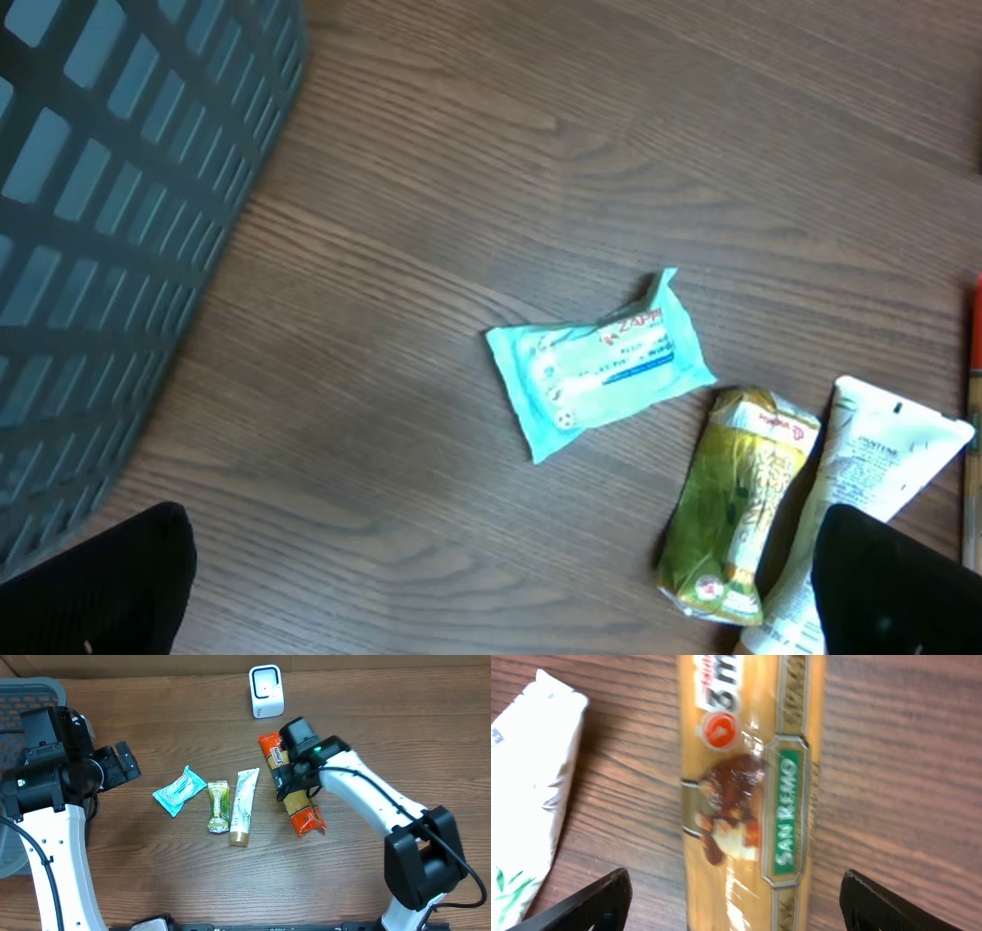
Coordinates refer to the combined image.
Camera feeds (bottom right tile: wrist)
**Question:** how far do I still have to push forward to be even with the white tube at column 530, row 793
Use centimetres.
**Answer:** Roughly 4.7 centimetres.

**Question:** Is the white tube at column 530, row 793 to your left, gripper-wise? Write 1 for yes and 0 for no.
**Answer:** 1

